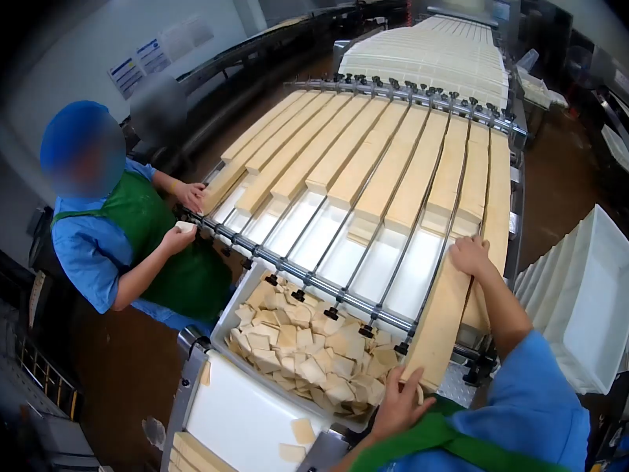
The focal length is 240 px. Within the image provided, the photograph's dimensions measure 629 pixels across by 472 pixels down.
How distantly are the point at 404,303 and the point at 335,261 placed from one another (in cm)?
21.3

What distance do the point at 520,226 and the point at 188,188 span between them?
1.128m

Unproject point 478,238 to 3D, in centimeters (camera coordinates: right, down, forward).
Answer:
(40.8, 0.1, 50.3)

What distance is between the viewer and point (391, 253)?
612 millimetres

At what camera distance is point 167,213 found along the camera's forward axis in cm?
78.7

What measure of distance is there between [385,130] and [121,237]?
0.941m

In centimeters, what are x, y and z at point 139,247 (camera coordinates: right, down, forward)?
(-54.2, 3.0, 60.3)

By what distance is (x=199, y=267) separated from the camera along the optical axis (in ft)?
2.904

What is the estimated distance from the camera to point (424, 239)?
1.984ft

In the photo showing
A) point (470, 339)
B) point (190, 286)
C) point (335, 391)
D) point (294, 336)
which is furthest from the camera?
point (190, 286)

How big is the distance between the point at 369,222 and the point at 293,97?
84.6 cm

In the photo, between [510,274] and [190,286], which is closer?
[510,274]

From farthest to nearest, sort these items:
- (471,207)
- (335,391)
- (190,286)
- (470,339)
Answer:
(190,286) > (335,391) > (471,207) > (470,339)

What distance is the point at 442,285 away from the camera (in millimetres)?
472

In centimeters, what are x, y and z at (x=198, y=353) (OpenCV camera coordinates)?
(-37.0, 36.0, 62.9)

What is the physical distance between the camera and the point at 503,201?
1.772ft

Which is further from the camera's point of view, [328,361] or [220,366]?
[328,361]

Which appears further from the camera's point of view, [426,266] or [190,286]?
[190,286]

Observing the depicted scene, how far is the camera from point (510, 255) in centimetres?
54.8

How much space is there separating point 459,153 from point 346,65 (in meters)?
1.166

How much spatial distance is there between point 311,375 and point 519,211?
0.869 metres

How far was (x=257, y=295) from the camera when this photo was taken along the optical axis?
89.2 centimetres

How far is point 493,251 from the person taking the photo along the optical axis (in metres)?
0.480
